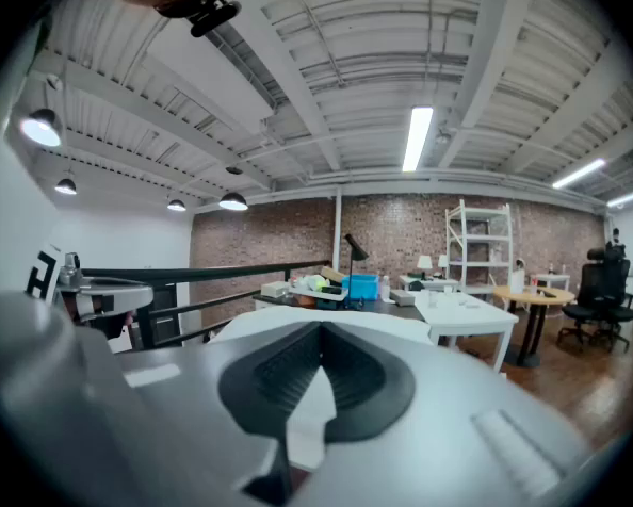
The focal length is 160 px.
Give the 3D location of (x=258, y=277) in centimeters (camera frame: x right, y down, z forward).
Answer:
(-149.6, 62.6, 400.7)

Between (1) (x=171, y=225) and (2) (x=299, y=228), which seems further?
(1) (x=171, y=225)

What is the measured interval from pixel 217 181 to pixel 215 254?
7.407ft

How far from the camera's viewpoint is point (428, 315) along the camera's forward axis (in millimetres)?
802

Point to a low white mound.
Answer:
(310, 317)

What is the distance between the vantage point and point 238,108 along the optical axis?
4.235 feet

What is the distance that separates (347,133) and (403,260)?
233.3 cm

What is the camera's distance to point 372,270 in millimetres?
2996

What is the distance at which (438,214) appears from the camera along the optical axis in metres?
2.553

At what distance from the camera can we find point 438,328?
2.257 ft

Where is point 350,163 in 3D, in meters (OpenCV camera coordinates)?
(0.684, -1.839, 2.955)

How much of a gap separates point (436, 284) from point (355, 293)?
1.553m

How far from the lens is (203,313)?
16.191 feet

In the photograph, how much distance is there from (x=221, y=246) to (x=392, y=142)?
5197 mm

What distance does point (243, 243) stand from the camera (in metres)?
4.259

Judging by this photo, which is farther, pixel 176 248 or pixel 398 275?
pixel 176 248

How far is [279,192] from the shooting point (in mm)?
3623

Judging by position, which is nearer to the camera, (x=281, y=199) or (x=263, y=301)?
(x=263, y=301)
